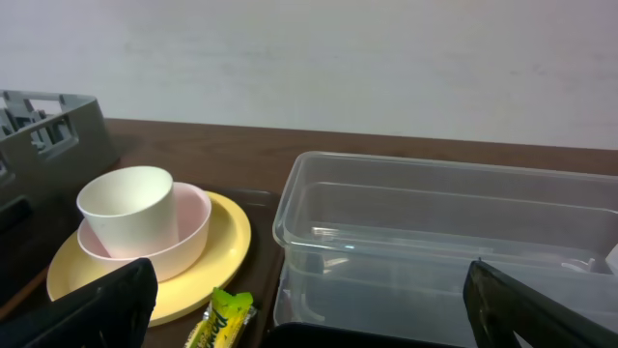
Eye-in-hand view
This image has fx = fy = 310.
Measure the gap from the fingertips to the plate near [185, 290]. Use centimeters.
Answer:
Roughly 23.0 centimeters.
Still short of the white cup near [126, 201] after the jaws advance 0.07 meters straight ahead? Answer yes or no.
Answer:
Yes.
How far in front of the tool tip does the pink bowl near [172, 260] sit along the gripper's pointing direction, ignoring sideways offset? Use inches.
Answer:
Roughly 5.9 inches.
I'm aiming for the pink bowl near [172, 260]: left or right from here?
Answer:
Left.
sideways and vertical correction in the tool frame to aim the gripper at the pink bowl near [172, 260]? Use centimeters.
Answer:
Left 12.1 centimeters, down 11.7 centimeters.
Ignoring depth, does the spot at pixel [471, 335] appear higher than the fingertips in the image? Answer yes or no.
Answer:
No.
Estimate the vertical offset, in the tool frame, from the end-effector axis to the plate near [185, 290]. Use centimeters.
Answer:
Down 14.4 centimeters.
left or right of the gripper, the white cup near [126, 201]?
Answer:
Left.
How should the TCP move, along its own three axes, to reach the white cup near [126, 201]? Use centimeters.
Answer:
Left 16.9 centimeters, down 7.4 centimeters, forward 18.0 centimeters.
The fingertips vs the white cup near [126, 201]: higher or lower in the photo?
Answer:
Lower.
